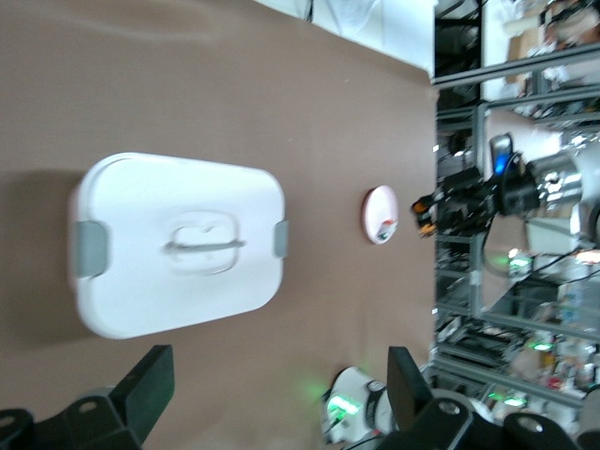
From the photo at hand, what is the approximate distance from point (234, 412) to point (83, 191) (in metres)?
0.587

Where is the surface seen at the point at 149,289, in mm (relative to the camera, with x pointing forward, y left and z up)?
(475, 201, -79)

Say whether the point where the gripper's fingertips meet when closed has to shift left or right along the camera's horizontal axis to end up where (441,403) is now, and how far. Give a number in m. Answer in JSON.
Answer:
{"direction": "right", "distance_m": 0.051}

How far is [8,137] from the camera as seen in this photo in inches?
18.84

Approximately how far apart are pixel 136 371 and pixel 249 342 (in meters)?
0.712

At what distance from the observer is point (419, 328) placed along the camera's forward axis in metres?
1.454

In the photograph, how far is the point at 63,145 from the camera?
0.523 m

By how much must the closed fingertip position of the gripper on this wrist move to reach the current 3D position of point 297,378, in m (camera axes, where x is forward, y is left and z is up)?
(0.769, 0.004, -0.322)

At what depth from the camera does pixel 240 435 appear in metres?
0.803

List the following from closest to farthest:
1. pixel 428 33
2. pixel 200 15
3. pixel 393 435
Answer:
pixel 393 435
pixel 200 15
pixel 428 33

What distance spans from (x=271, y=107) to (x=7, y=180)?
0.506 meters

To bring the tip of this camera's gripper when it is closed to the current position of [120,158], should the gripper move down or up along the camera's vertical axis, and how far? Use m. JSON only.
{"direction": "up", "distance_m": 0.148}

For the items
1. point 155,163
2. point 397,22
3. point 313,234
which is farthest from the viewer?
point 397,22

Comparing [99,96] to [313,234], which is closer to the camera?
[99,96]

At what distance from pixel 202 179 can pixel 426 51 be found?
47.26 inches

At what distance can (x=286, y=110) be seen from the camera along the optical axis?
33.24 inches

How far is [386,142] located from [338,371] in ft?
2.390

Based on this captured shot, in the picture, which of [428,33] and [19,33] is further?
[428,33]

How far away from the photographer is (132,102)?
0.591 m

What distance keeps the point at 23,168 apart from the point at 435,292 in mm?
1456

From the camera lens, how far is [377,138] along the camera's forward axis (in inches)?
44.76

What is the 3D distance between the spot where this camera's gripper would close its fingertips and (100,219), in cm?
35.5

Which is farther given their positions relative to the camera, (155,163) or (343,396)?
(343,396)

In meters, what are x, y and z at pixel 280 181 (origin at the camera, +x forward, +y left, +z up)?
(0.847, 0.052, 0.111)

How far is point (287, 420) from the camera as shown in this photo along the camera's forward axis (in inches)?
35.90

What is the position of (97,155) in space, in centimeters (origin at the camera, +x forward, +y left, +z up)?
(55.8, 31.7, 11.4)

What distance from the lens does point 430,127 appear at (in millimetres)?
1408
